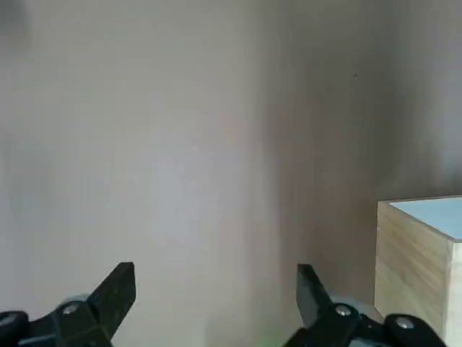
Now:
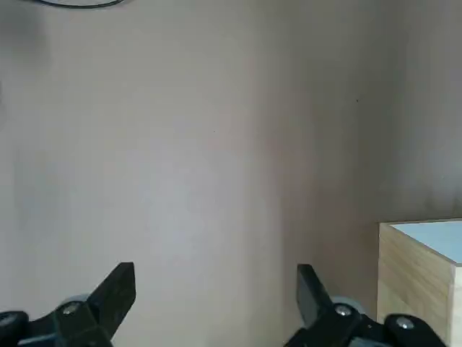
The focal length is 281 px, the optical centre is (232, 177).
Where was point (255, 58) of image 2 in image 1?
[245, 31]
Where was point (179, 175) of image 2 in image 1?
[171, 157]
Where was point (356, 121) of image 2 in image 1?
[353, 95]
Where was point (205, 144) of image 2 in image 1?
[196, 125]
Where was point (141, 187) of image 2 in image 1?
[132, 171]
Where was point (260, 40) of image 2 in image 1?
[251, 11]
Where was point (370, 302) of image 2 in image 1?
[368, 281]
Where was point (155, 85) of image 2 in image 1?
[141, 63]
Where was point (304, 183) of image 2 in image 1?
[299, 162]
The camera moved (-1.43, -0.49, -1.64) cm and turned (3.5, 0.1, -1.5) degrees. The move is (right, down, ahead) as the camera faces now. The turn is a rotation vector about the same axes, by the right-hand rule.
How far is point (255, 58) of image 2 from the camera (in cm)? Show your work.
Match in image 1: (245, 31)
Lens distortion: small
Corrected for the turn = (245, 31) rotated by (-3.5, -0.1, 1.5) degrees = (248, 53)
Parallax in x = 248 − 255 = -7 px, too small to triangulate
Depth ≈ 55.5 cm
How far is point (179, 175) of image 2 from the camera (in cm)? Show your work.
Match in image 1: (171, 157)
Lens distortion: small
Corrected for the turn = (171, 157) rotated by (-3.5, -0.1, 1.5) degrees = (171, 173)
Parallax in x = 171 − 179 = -8 px, too small to triangulate
Depth ≈ 59.1 cm
